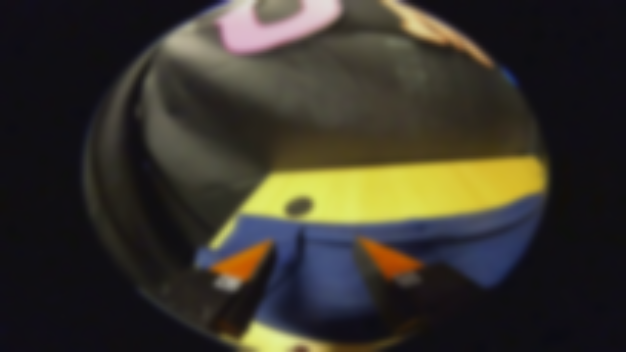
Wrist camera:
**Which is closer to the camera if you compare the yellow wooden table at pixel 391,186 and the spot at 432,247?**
the spot at 432,247

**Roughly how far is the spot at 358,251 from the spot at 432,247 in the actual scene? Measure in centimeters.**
approx. 9.7 cm

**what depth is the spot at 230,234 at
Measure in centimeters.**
approx. 22.0 cm

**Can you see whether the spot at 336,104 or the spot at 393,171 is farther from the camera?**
the spot at 393,171

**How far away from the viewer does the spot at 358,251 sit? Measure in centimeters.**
approx. 12.8 cm

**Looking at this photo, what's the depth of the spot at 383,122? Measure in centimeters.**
approx. 26.2 cm

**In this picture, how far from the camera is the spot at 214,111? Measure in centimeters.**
approx. 30.1 cm

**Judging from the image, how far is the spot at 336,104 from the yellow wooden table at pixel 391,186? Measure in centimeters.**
approx. 20.1 cm

